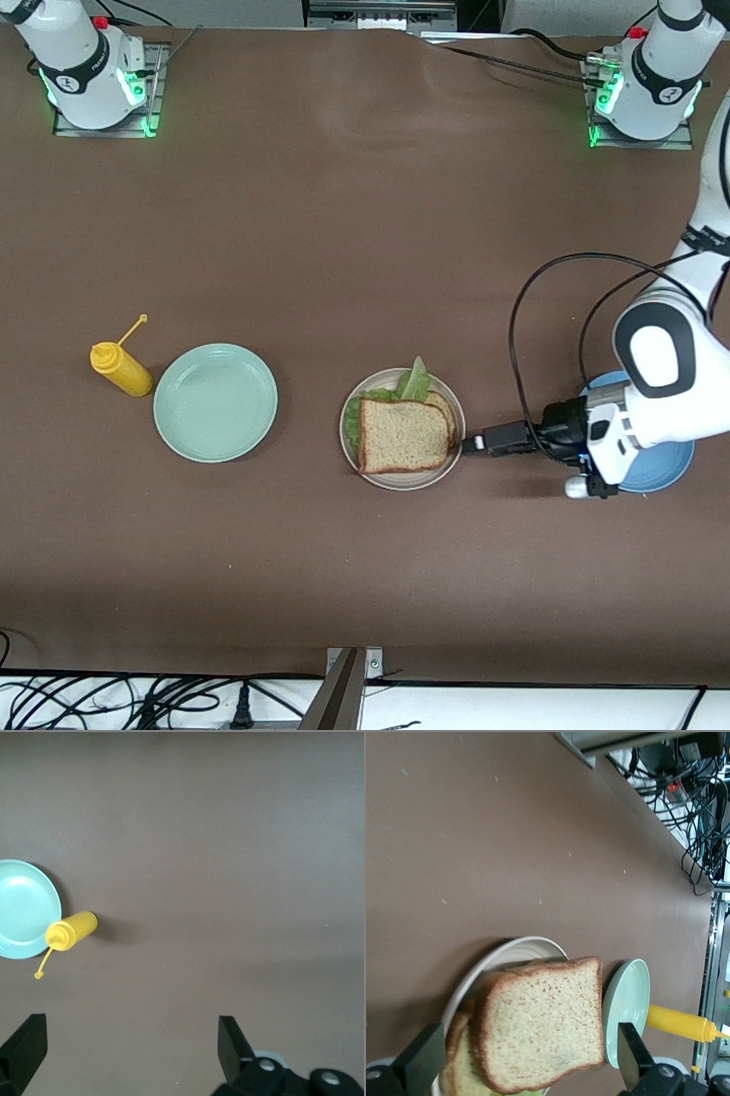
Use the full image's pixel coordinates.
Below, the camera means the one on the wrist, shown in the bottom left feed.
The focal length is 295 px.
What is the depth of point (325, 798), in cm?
52.4
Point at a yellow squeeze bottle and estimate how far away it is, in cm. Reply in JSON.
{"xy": [70, 931], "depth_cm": 45.4}
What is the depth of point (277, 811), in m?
0.535
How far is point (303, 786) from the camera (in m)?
0.525
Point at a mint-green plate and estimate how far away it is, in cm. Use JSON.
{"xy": [13, 909], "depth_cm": 60.0}
